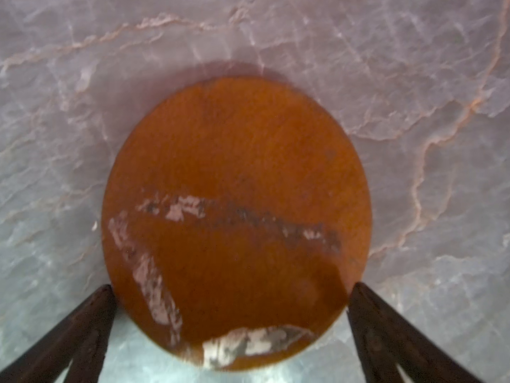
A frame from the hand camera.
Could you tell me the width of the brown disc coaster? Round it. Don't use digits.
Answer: Eleven centimetres.
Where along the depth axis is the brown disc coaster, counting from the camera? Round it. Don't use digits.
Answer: Ten centimetres.
